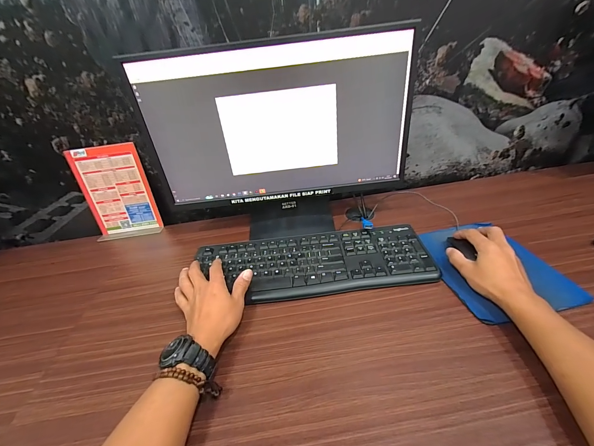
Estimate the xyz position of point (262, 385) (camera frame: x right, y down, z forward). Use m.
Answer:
(-0.044, 0.205, 0.346)

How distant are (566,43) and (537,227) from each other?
0.420m

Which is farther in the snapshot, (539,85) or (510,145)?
(510,145)

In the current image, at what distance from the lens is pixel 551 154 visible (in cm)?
75.0

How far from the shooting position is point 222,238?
632 mm

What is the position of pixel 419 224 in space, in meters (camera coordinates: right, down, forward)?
(0.277, 0.003, 0.615)

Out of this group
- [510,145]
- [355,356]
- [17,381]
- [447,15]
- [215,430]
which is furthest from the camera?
[510,145]

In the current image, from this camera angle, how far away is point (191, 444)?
301 millimetres

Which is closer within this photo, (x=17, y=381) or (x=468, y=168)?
(x=17, y=381)

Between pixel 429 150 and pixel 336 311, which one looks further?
pixel 429 150

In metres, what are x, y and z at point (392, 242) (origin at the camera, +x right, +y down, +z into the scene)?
(0.179, 0.036, 0.513)

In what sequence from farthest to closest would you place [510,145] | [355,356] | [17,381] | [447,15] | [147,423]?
[510,145], [447,15], [17,381], [355,356], [147,423]

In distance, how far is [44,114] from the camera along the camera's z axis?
0.556 metres

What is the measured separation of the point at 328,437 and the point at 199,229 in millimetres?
524

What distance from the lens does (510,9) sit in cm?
55.2

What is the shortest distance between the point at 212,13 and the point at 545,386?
2.446 feet

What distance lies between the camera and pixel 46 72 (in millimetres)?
518

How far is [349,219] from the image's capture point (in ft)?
2.035

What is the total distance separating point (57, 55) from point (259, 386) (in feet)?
2.220

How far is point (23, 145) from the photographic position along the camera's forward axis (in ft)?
1.918

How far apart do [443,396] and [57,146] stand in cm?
82.6

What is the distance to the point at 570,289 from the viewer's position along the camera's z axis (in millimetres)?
410

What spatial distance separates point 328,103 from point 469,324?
1.384 feet
